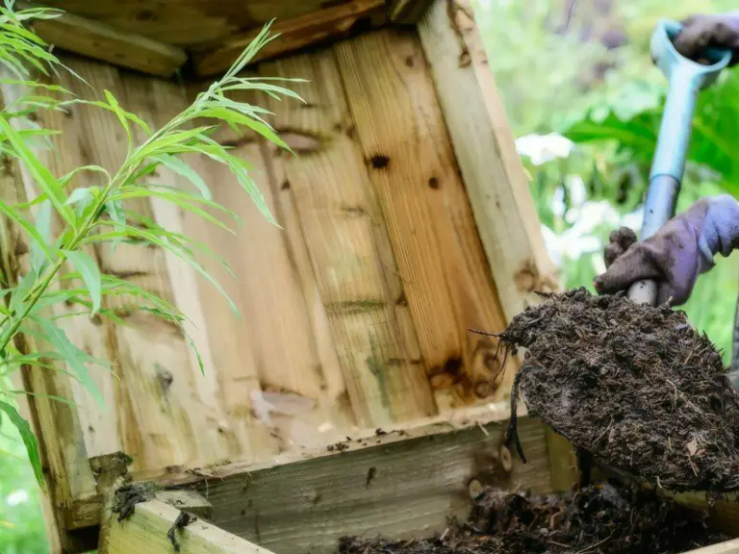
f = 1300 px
The direct distance between the pile of compost at (521, 545) and the gray gardening glove at (676, 250) works out to 0.41m.
The gray gardening glove at (676, 250) is at a depth of 1.61m.
Of the shovel at (666, 163) and the pile of compost at (521, 545), the one sitting further away is the shovel.
